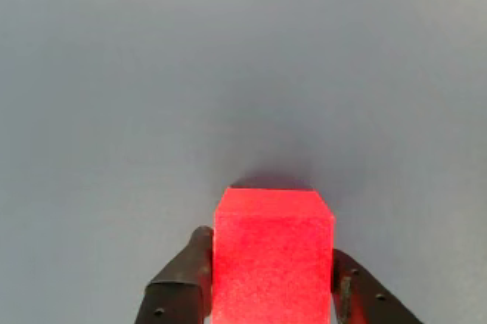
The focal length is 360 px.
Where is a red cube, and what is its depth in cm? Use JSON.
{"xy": [269, 256], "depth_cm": 12.1}
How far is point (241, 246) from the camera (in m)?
0.12
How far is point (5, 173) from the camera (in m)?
0.16
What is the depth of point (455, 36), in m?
0.16
